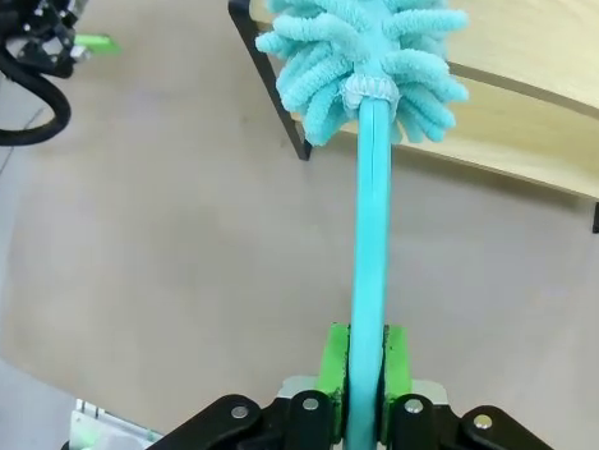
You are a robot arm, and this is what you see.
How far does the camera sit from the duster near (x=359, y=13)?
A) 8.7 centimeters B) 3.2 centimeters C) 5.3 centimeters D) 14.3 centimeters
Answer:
D
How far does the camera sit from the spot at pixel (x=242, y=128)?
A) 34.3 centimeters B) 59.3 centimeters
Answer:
B
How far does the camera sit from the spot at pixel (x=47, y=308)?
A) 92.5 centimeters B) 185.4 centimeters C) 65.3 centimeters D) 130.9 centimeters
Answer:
C
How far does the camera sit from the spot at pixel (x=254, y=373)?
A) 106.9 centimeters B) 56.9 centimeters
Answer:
B
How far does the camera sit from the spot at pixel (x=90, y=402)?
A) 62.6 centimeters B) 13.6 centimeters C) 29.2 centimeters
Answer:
A
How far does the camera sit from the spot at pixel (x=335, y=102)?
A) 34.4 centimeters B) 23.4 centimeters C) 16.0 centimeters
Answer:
C
